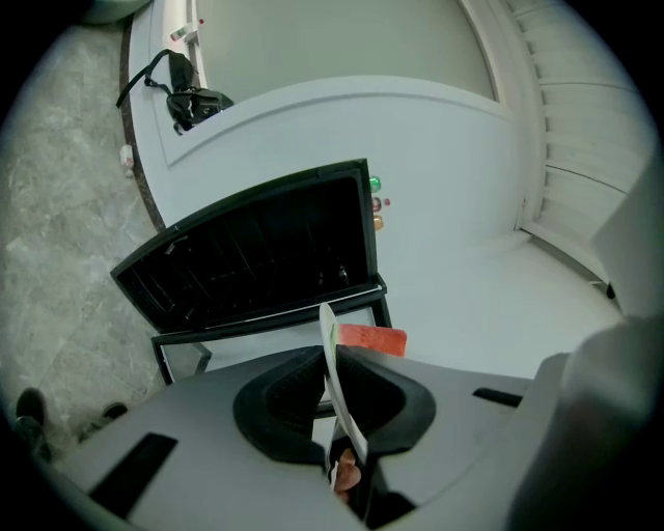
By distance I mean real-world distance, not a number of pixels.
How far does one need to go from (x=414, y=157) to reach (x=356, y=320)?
786mm

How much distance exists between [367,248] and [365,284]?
0.401 feet

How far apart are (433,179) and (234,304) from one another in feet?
3.578

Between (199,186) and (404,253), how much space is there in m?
1.124

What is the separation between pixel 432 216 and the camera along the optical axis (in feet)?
2.470

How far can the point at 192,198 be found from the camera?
594 mm

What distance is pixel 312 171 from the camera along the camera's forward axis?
1.023 ft

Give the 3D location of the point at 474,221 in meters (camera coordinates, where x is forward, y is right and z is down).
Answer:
(0.795, 0.931, -0.304)

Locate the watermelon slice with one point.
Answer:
(372, 339)

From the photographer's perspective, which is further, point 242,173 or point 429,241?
point 429,241

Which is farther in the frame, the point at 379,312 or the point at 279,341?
the point at 279,341

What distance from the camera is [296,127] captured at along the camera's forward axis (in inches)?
20.80

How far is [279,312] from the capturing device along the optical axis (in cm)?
47.1

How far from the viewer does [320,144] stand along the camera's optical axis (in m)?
0.572

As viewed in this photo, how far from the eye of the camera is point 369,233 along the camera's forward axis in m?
0.400

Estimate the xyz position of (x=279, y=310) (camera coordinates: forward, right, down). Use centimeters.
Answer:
(47.8, -16.9, 13.8)

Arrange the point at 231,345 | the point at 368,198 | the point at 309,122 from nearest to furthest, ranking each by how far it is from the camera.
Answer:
the point at 368,198 → the point at 309,122 → the point at 231,345

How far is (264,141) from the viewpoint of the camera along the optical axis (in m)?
0.540

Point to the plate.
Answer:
[339,399]
